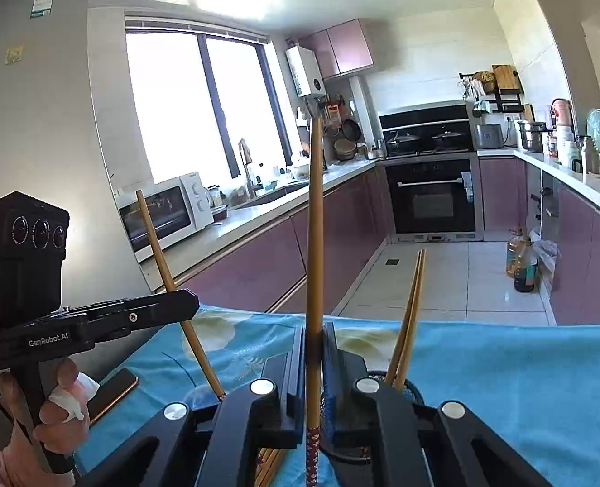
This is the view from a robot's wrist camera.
point column 227, row 234 vs point column 278, row 272 nearer:
point column 227, row 234
point column 283, row 222 vs point column 529, row 337 nearer:
point column 529, row 337
point column 349, row 195 vs point column 411, row 60 nearer:
point column 349, row 195
point column 292, row 46 depth estimate (m):
2.24
